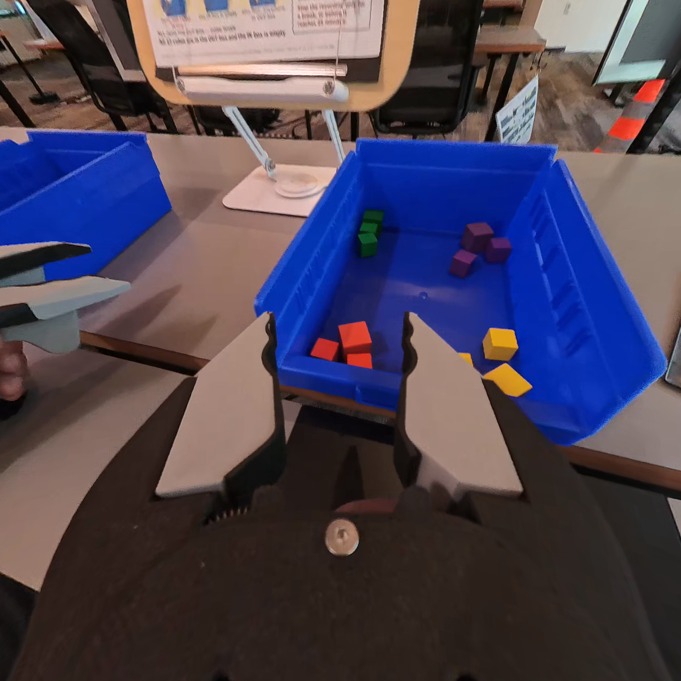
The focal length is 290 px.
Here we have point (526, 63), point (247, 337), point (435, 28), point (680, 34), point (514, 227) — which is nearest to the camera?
point (247, 337)

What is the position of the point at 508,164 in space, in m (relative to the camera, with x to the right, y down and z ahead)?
(0.183, -0.192, 0.311)

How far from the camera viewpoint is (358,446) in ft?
0.715

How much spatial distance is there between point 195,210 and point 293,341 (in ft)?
1.236

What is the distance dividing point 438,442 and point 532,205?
0.339 metres

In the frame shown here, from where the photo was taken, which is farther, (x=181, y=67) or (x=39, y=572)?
(x=181, y=67)

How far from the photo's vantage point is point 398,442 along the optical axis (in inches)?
2.96

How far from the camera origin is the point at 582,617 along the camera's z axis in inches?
1.64

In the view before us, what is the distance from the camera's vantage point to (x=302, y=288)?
0.226 m

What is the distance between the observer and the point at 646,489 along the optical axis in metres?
0.206

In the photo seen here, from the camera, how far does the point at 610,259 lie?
0.180m

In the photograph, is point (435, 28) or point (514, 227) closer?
point (514, 227)

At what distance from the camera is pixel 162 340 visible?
0.970ft

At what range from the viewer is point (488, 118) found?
9.312 feet

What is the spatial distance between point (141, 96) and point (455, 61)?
2301 mm

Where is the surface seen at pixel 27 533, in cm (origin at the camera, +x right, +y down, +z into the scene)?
(-21.3, 13.1, 19.5)

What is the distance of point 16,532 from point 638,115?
6.822 feet
